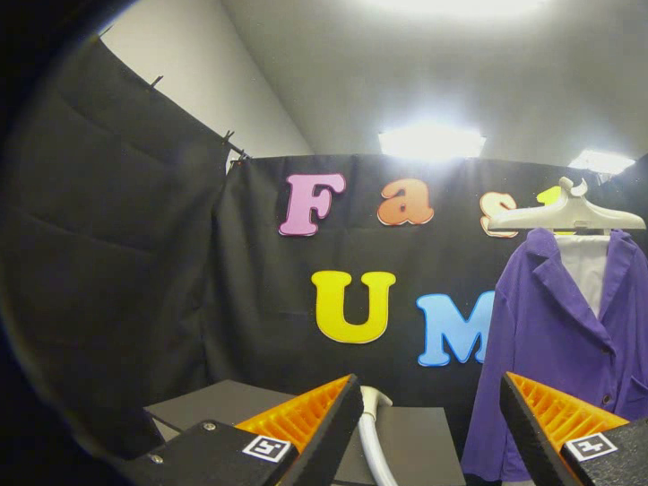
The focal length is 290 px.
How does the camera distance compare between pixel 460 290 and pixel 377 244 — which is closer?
pixel 460 290

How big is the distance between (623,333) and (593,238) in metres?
0.230

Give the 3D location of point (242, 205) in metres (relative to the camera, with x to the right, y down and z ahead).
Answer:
(-0.359, -0.177, 1.225)

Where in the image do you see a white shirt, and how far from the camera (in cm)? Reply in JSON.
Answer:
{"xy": [589, 264], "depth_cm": 37.9}

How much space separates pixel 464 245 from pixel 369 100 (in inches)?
72.11

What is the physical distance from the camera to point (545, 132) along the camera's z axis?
2.109 m

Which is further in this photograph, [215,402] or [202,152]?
[202,152]

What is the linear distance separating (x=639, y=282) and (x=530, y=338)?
27.4cm

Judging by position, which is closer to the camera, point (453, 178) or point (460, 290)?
point (460, 290)

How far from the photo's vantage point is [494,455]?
1.056 ft

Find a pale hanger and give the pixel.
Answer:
[565,214]

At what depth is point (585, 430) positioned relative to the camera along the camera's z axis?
0.164ft

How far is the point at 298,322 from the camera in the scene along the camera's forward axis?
40.95 inches

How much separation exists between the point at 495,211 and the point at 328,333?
854mm

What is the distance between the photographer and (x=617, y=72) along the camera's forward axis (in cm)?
97.1

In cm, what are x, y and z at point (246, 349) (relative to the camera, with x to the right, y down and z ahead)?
(-32.2, 43.5, 102.1)

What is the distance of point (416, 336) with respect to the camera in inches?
37.52

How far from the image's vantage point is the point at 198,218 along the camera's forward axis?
3.636ft

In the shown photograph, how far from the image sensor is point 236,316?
104.8 centimetres
